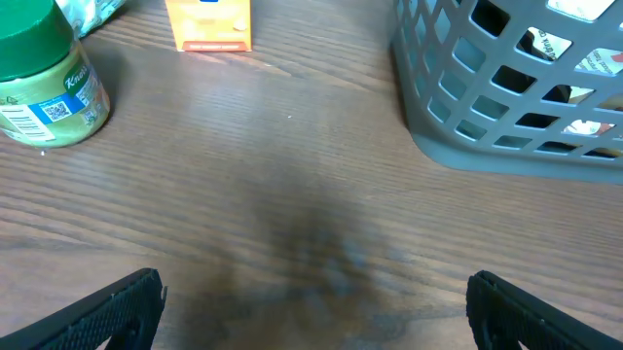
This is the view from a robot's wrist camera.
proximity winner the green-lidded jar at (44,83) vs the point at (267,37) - the green-lidded jar at (44,83)
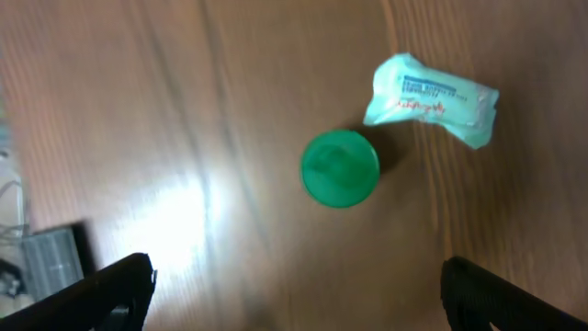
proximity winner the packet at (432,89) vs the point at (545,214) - the packet at (432,89)
